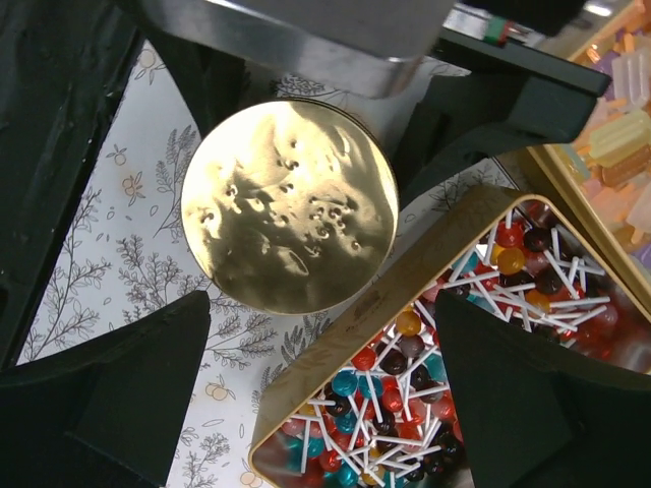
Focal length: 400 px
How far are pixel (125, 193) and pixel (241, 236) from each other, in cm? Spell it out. Ten centimetres.
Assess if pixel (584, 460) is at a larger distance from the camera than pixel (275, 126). No.
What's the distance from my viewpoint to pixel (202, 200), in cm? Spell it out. Fifteen centimetres.
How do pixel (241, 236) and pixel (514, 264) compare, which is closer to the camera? Pixel (241, 236).
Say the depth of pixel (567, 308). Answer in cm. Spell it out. Twenty-one centimetres.
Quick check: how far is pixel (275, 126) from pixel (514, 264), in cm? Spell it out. Fifteen centimetres.
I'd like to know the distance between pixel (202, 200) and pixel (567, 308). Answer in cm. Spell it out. Twenty centimetres.
